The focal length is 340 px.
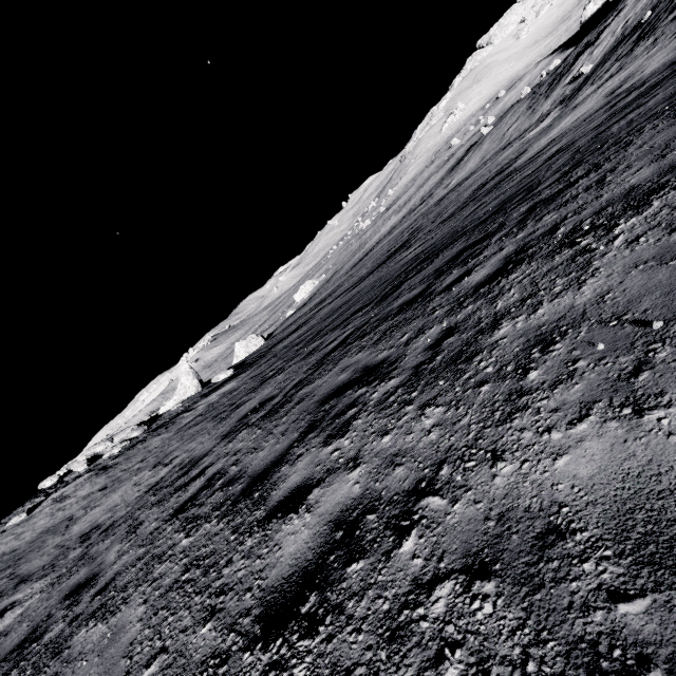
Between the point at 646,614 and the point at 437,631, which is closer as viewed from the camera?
the point at 646,614

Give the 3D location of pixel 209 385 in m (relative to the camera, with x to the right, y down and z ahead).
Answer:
(-8.59, 3.15, 22.62)

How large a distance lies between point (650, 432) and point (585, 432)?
0.80 ft

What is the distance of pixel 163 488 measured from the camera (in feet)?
24.9

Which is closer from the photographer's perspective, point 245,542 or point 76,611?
point 245,542

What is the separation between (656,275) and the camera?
2246mm

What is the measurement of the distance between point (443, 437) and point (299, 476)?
1688 mm

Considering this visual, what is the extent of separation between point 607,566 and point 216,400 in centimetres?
1576

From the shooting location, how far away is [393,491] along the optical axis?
2.25m

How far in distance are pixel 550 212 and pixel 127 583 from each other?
25.5 feet

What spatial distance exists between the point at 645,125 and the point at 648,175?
3.19m

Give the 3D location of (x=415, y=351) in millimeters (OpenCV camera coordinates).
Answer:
(937, 159, 4078)

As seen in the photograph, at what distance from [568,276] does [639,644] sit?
9.20 feet

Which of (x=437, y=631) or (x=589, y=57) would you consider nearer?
(x=437, y=631)

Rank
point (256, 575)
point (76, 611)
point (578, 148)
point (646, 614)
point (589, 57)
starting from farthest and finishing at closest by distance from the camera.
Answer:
1. point (589, 57)
2. point (578, 148)
3. point (76, 611)
4. point (256, 575)
5. point (646, 614)

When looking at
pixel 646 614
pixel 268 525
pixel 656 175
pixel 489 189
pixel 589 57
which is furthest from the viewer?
pixel 589 57

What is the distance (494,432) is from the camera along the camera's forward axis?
2.05 metres

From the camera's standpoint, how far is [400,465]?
2424mm

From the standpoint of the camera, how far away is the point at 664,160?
3.81m

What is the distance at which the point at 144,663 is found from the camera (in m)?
2.62

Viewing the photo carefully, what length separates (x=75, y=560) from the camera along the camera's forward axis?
25.0ft

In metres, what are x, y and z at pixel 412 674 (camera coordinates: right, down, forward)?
(0.29, 1.31, 1.32)

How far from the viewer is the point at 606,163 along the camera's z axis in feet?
17.4
